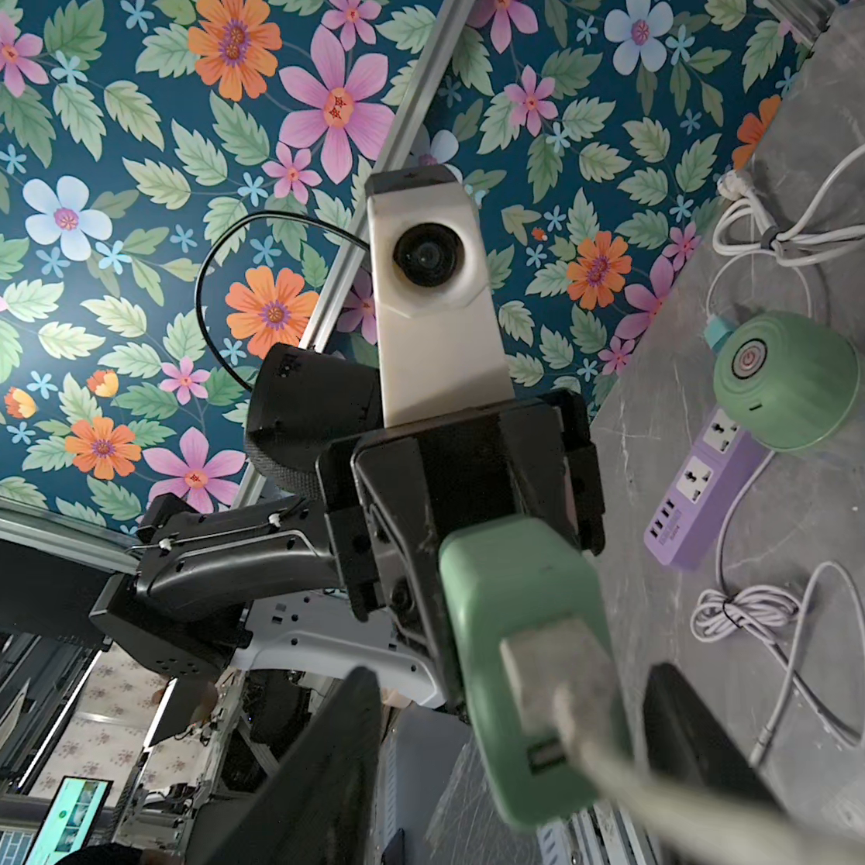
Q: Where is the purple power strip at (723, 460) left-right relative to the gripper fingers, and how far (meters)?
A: Right 0.198m.
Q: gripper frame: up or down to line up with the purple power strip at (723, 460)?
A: Down.
